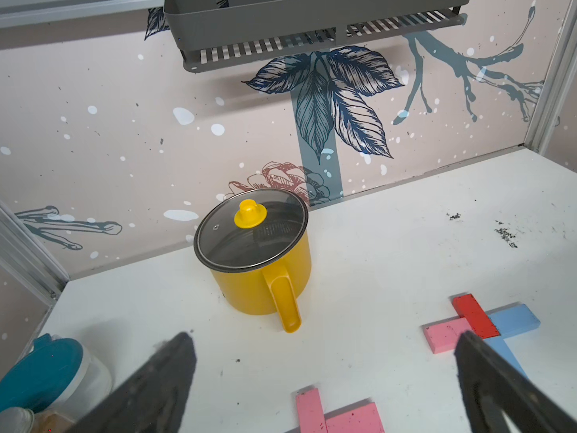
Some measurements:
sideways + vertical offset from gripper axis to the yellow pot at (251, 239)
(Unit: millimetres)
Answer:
left: 100, then down: 138
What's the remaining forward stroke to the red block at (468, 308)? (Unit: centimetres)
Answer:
20.9
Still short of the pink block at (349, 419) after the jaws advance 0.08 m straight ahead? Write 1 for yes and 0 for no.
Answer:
1
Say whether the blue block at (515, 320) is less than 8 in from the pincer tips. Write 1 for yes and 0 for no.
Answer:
0
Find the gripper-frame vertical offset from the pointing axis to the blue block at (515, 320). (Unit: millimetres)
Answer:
down: 224
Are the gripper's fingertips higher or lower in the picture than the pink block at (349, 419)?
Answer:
higher
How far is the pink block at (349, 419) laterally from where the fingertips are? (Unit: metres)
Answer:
right: 0.030
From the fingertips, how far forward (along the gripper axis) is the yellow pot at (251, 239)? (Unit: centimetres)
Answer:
24.5
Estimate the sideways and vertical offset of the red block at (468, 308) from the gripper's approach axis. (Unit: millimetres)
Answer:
right: 210, then down: 225
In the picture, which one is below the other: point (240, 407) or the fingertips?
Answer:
point (240, 407)
